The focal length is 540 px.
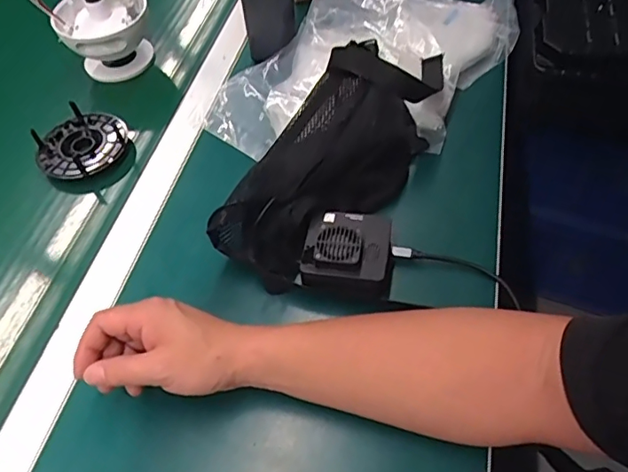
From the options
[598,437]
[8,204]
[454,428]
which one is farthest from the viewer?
[8,204]

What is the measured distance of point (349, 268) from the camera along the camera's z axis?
0.46 metres

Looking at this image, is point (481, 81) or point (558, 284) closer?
point (481, 81)

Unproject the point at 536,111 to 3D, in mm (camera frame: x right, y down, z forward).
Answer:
(308, -173, 751)

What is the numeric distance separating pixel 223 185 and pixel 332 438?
285 mm

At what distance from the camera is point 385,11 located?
0.63 m

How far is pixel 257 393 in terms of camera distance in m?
0.43

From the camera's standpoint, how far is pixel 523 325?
0.38 metres

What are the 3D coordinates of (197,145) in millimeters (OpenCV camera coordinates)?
(-130, -101, 605)

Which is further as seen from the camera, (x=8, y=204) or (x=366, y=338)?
(x=8, y=204)

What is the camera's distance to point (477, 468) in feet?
1.33

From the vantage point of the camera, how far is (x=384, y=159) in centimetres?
53.8

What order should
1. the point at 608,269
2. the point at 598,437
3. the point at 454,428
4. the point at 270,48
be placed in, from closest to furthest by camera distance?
the point at 598,437, the point at 454,428, the point at 270,48, the point at 608,269

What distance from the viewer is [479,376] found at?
371 mm

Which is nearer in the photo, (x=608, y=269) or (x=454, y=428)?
(x=454, y=428)

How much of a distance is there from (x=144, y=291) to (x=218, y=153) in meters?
0.17

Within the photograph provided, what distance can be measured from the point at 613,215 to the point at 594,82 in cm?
46.0

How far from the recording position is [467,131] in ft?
1.77

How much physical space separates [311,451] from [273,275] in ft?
0.49

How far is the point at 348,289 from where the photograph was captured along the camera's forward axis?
0.47 m

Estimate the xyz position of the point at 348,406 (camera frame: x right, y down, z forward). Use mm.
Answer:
(26, 128, 406)

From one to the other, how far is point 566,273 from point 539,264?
0.06m

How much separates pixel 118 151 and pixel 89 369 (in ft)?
0.94
